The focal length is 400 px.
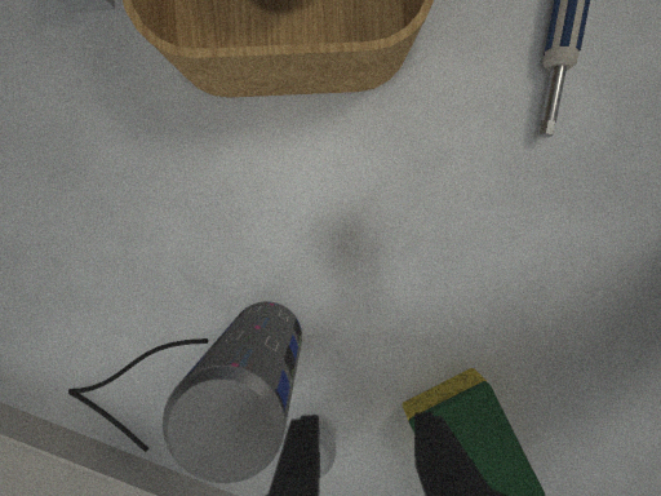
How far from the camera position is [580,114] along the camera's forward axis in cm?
29.0

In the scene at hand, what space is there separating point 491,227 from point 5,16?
1.244 feet

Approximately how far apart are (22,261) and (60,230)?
3.7cm

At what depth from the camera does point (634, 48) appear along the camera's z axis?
286 millimetres

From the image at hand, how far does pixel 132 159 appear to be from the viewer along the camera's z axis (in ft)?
0.950

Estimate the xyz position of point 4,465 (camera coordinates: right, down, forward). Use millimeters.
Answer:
(-250, 167, 305)

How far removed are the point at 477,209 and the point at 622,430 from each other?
210 mm

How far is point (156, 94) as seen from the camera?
0.938 feet

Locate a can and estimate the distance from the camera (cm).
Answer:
(236, 398), 16.7 cm

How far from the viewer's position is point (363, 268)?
29.8 cm

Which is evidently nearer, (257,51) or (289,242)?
(257,51)

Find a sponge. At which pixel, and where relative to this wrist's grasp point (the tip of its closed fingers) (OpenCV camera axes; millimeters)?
[479,430], offset (93, 67, 152)

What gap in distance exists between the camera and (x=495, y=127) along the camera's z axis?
0.290 metres

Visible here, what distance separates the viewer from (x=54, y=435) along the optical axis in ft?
0.968

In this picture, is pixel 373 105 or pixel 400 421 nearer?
pixel 373 105

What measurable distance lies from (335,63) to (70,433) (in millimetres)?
327

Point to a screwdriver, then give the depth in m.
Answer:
[562, 53], 0.266 m

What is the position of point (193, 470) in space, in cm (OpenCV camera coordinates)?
(-5.9, 9.5, 17.0)

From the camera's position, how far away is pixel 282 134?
28.9 centimetres
